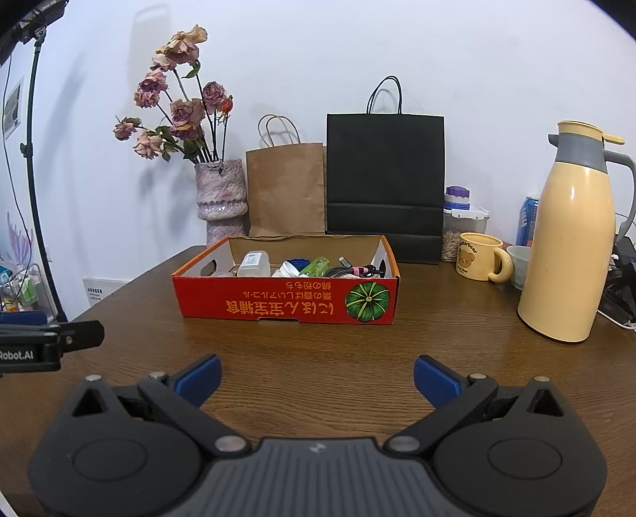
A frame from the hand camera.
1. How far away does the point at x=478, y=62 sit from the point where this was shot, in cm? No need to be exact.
It's 49 cm away.
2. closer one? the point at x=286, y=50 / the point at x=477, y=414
The point at x=477, y=414 is in front.
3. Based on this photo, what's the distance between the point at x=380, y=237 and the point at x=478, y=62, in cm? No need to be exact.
Best guess: 54 cm.
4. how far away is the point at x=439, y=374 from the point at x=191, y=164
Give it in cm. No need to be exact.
Roughly 88 cm.
